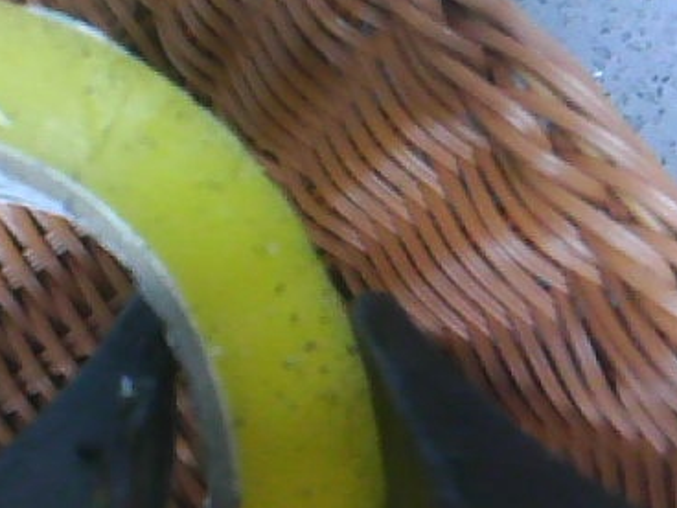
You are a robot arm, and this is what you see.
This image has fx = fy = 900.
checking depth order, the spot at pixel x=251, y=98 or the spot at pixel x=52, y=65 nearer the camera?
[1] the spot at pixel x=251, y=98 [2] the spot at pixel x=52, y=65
2
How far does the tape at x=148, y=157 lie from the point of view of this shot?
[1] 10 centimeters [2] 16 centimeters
1
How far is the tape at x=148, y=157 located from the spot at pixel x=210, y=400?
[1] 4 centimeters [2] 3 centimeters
2
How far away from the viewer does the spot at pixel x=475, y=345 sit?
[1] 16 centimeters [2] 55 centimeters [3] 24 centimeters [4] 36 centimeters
1
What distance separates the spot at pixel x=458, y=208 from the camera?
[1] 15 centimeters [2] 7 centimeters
1
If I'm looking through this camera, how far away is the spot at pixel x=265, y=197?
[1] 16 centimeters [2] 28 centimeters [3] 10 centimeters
3
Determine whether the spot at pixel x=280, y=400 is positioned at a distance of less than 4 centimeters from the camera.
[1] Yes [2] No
2
